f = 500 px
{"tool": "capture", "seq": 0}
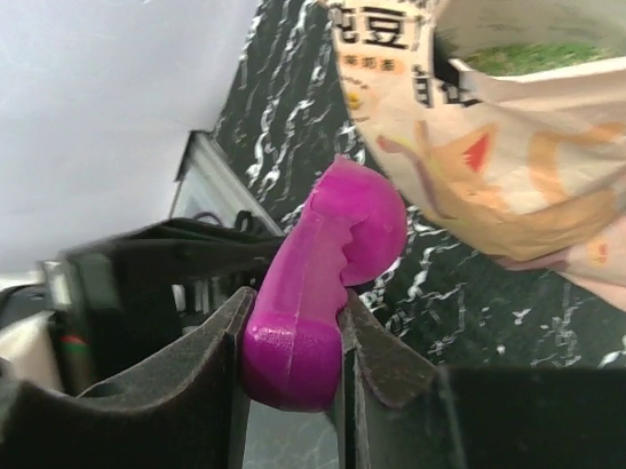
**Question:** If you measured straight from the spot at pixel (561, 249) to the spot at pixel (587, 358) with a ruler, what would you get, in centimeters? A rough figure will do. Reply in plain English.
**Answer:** The spot at pixel (561, 249) and the spot at pixel (587, 358) are 9 cm apart.

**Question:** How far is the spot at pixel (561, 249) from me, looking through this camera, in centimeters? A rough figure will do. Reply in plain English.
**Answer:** The spot at pixel (561, 249) sits 32 cm from the camera.

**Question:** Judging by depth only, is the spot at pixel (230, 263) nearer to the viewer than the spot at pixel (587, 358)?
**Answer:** Yes.

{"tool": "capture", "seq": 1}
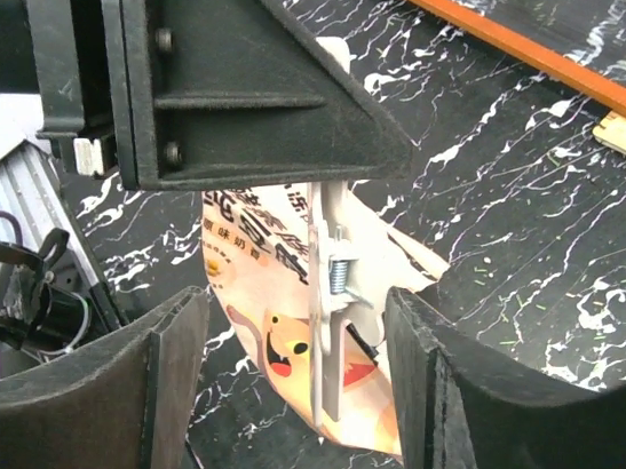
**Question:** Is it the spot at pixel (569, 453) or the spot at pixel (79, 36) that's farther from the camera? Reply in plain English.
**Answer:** Out of the spot at pixel (569, 453) and the spot at pixel (79, 36), the one further from the camera is the spot at pixel (79, 36).

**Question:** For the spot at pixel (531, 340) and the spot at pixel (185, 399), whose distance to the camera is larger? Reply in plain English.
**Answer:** From the camera's viewpoint, the farther of the spot at pixel (531, 340) and the spot at pixel (185, 399) is the spot at pixel (531, 340).

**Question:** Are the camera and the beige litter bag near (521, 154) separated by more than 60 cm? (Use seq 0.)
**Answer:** No.

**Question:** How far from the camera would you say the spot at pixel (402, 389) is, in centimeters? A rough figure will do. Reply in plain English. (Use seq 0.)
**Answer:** The depth at the spot at pixel (402, 389) is 7 cm.

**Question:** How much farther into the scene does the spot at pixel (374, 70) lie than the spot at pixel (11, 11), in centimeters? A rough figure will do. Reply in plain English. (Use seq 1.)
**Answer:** Relative to the camera, the spot at pixel (374, 70) is deeper than the spot at pixel (11, 11) by 42 cm.

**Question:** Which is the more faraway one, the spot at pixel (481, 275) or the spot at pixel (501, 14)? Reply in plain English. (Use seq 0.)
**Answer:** Of the pair the spot at pixel (481, 275) and the spot at pixel (501, 14), the one farther out is the spot at pixel (481, 275).

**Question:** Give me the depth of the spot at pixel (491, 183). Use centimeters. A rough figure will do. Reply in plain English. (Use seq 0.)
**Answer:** Along the camera's viewing axis, the spot at pixel (491, 183) is 28 cm out.

